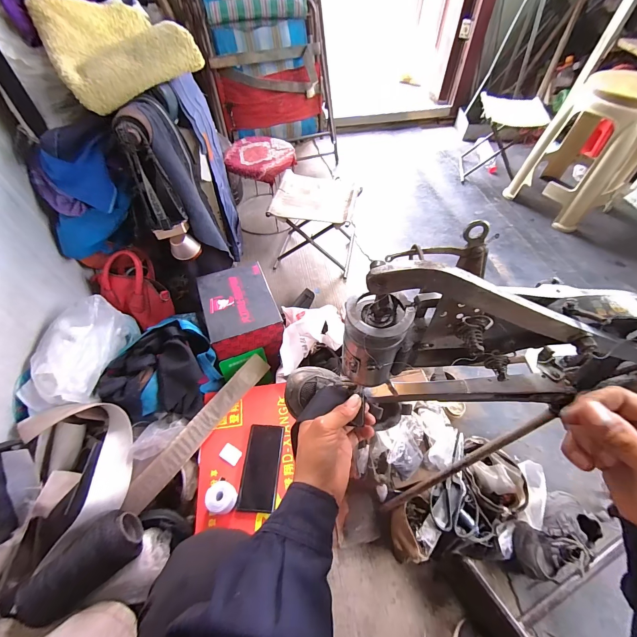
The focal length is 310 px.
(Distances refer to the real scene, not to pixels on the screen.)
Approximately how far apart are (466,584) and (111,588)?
605mm

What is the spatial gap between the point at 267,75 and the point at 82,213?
2.790 feet

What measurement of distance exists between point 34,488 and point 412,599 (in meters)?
0.713

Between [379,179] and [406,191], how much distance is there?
0.143 meters

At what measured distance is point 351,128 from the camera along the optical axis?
1.635 metres

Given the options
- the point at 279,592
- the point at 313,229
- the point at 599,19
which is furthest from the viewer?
the point at 599,19

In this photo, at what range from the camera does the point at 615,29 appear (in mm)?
1154

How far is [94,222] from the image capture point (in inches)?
29.18

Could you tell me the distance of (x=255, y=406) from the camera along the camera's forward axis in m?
0.711

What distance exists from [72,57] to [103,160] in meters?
0.175

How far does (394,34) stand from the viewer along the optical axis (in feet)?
6.324

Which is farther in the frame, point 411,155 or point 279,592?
point 411,155

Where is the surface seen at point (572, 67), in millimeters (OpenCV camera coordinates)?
(1131, -1121, 1385)

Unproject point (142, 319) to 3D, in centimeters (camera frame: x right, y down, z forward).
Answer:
(-49.1, 0.1, 87.8)

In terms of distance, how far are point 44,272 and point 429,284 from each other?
87.1 centimetres

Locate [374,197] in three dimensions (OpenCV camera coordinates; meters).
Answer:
(0.242, -0.523, 1.344)

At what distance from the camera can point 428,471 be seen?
673mm

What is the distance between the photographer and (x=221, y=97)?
1171 mm

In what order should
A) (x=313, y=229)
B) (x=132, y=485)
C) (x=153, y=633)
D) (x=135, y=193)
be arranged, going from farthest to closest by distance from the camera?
1. (x=313, y=229)
2. (x=135, y=193)
3. (x=132, y=485)
4. (x=153, y=633)

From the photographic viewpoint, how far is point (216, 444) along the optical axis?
0.652m

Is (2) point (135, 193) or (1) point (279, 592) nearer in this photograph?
(1) point (279, 592)

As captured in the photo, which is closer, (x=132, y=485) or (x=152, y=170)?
(x=132, y=485)

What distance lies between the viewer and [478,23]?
4.279 ft
